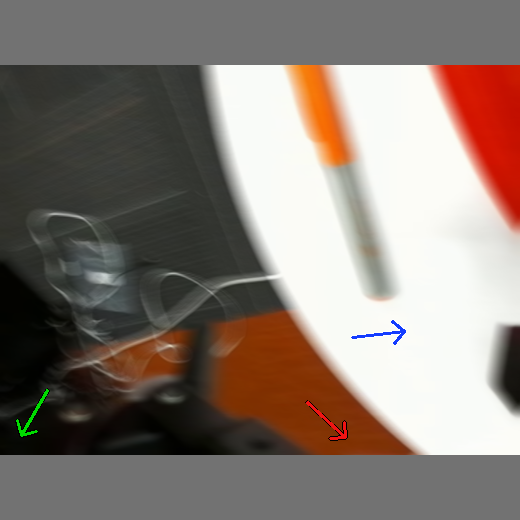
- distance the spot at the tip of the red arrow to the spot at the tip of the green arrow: 120.3 cm
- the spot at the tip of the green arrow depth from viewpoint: 181.8 cm
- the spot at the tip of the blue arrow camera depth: 28.9 cm
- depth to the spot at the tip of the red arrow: 127.8 cm
